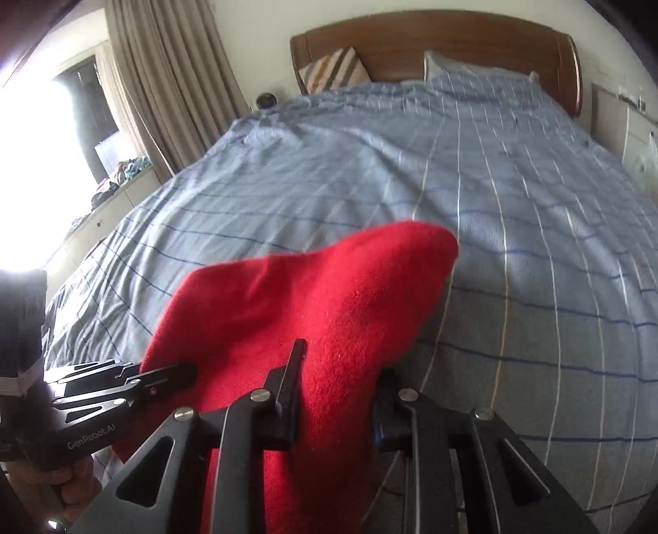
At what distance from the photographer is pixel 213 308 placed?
0.574 ft

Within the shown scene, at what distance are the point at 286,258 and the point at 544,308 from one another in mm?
210

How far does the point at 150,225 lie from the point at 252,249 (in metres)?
0.352

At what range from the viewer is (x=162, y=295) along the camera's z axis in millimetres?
258

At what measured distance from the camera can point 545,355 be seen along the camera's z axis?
0.391 ft

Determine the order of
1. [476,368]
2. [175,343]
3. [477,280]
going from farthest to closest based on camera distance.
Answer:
[477,280]
[175,343]
[476,368]

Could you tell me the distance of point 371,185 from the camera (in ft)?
1.033

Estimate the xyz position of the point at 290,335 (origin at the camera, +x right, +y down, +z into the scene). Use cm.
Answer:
(-2.6, 3.3, 15.6)

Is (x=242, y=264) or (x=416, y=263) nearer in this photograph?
(x=416, y=263)

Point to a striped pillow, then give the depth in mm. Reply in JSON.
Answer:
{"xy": [333, 69], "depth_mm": 1078}

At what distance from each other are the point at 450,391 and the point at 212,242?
0.308 m

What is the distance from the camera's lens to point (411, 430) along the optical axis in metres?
0.065

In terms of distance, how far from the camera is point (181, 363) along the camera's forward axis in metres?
0.143

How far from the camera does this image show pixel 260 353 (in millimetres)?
152

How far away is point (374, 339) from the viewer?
4.11 inches

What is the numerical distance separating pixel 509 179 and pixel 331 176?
0.863 feet

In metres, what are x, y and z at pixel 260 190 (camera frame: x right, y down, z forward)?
(-0.117, -0.151, 0.387)
